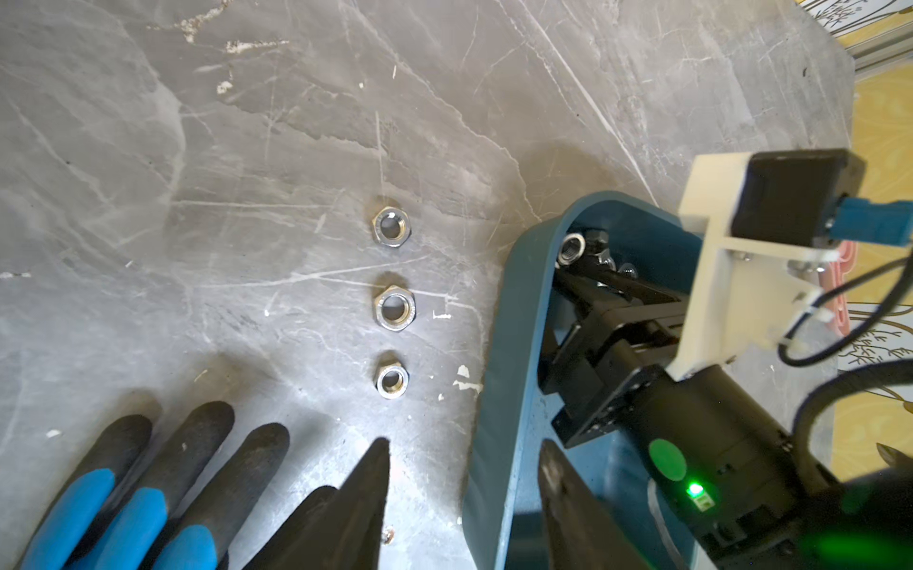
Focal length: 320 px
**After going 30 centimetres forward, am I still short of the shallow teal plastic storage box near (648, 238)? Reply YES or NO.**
NO

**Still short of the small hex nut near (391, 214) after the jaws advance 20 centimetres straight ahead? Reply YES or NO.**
NO

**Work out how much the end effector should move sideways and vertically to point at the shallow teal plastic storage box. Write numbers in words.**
right fourteen centimetres and up one centimetre

